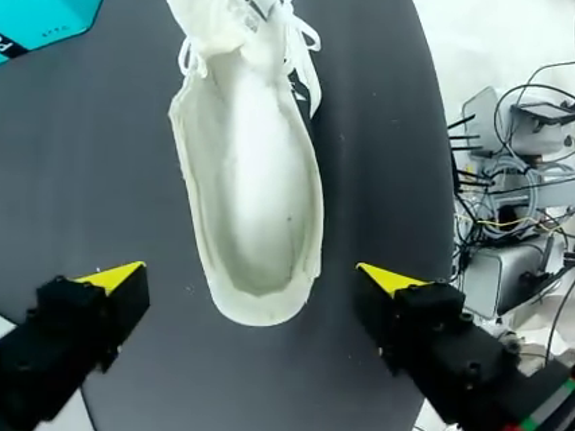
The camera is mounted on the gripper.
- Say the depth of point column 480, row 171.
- I'd say 86.7 centimetres.
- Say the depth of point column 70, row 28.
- I'd say 21.8 centimetres.
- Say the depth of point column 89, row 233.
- I'd say 23.6 centimetres.
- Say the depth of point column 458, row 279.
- I'd say 87.4 centimetres.
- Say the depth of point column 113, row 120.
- I'd say 23.6 centimetres.
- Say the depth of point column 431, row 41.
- I'd say 102.6 centimetres.
